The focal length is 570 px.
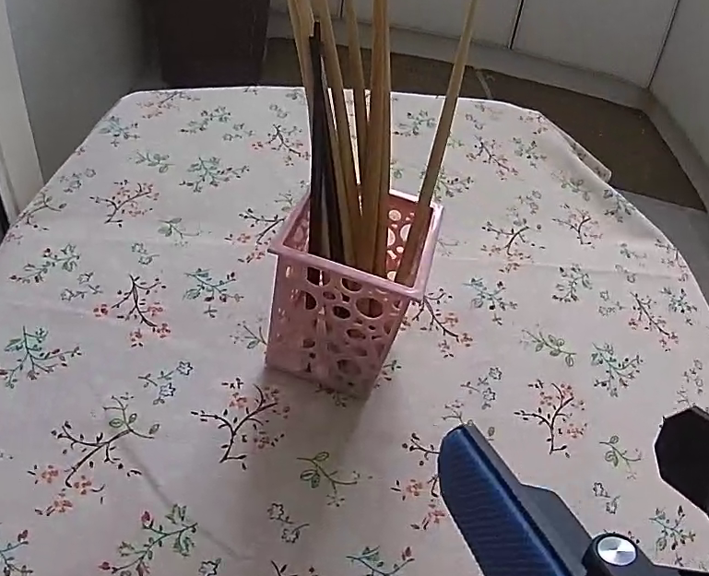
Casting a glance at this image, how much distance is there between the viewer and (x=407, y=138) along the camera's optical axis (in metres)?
0.528

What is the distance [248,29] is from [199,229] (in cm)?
69.9

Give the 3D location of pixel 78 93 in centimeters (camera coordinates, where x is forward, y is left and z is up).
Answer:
(76.1, 41.0, 30.3)

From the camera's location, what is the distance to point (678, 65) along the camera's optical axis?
1.127 m

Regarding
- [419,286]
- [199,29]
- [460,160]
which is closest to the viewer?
[419,286]

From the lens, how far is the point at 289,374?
1.126 feet

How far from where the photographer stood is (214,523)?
272 mm

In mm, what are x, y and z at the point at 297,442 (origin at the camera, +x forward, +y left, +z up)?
(314, 30, -88)

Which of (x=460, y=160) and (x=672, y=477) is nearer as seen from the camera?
(x=672, y=477)

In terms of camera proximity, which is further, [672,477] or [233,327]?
[233,327]

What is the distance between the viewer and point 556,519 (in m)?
0.087

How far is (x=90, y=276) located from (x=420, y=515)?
0.267 meters

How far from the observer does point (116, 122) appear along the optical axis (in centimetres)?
48.7

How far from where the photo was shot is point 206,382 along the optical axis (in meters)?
0.328

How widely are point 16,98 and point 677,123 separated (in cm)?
134.3

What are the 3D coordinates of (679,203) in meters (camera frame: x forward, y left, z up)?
(1.080, -0.719, 0.171)

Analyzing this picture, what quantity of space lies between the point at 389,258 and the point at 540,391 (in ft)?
0.457

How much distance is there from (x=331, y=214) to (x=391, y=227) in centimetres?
4.1

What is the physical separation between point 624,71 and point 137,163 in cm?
125.3

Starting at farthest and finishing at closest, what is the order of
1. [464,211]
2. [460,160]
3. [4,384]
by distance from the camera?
[460,160] → [464,211] → [4,384]

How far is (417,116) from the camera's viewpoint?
21.66 inches

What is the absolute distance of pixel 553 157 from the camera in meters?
0.559

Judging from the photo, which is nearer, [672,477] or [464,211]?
[672,477]
